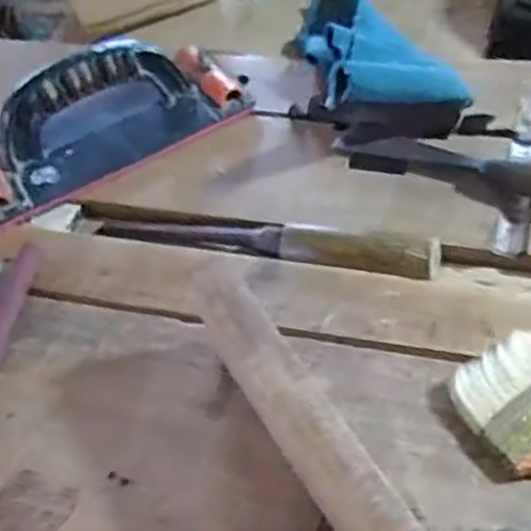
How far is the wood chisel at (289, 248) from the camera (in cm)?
47.8
